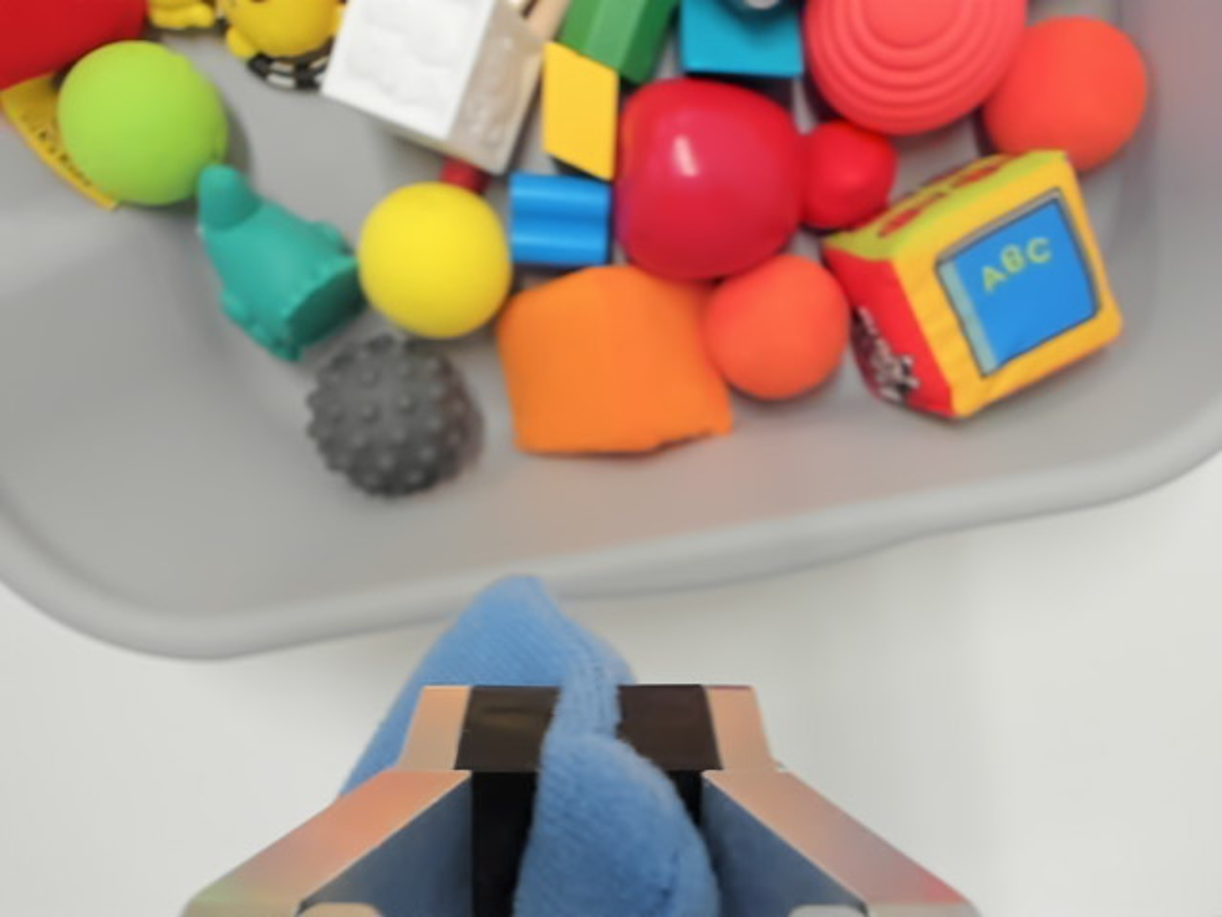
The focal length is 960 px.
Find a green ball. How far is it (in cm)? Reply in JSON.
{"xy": [142, 115], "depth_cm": 36.5}
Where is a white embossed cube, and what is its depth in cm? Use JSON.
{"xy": [440, 67], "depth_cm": 35.2}
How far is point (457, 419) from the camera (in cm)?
41.0
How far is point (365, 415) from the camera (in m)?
0.39
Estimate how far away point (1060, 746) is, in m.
0.52
